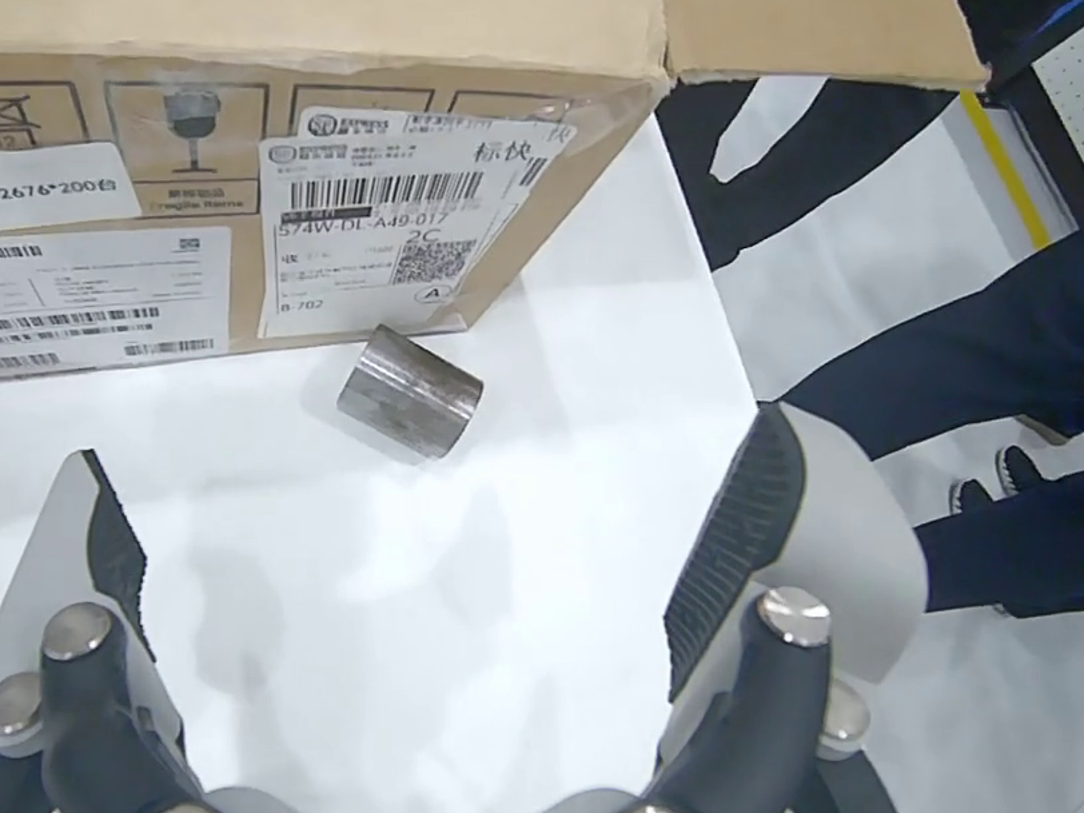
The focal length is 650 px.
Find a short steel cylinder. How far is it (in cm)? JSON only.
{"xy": [411, 409], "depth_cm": 25.1}
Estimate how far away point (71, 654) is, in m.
0.076
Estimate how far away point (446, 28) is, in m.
0.135
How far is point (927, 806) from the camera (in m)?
0.975
